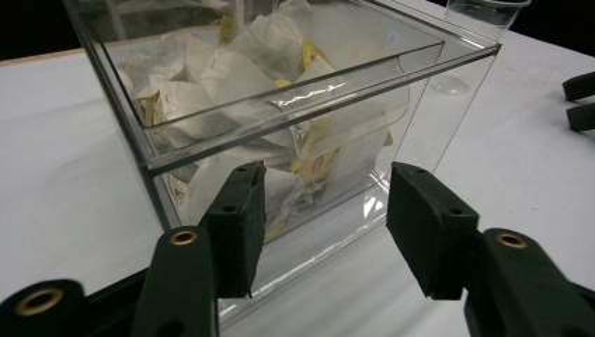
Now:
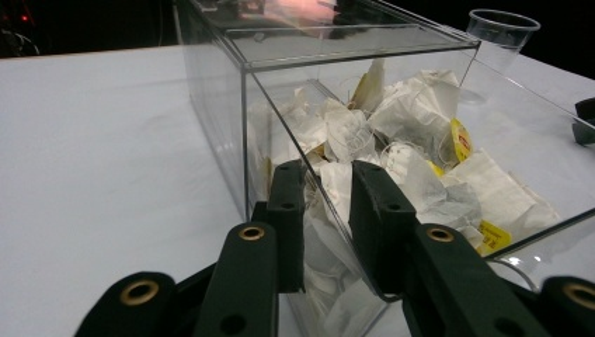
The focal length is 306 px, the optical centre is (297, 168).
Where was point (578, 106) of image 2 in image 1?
[567, 84]
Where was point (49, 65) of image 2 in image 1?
out of view
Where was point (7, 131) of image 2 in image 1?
out of view
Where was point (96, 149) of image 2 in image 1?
out of view
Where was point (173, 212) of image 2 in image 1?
hidden
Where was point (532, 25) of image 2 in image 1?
[522, 1]
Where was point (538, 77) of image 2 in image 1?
[515, 51]
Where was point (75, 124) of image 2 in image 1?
out of view
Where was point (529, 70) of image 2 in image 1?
[505, 43]
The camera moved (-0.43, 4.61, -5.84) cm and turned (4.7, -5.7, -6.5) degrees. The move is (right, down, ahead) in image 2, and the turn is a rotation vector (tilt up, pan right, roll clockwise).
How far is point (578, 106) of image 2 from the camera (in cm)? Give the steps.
Match in image 1: (567, 84)
Lens distortion: small
Without the rotation = (567, 84) rotated by (-4.7, 5.7, 6.5) degrees = (629, 139)
Shift in x = 629 − 578 = 51 px
Pixels from centre = 629 − 297 = 332 px
Depth = (focal length × move right − pixels from centre × move ahead) / shift = (306 × (-0.43) − 332 × (-5.84)) / 51 = (-131.58 − (-1938.88)) / 51 = 1807.3 / 51 = 35.4 cm
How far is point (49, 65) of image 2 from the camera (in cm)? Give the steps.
Match in image 1: out of view, so can't triangulate
Estimated depth ≈ 35.7 cm
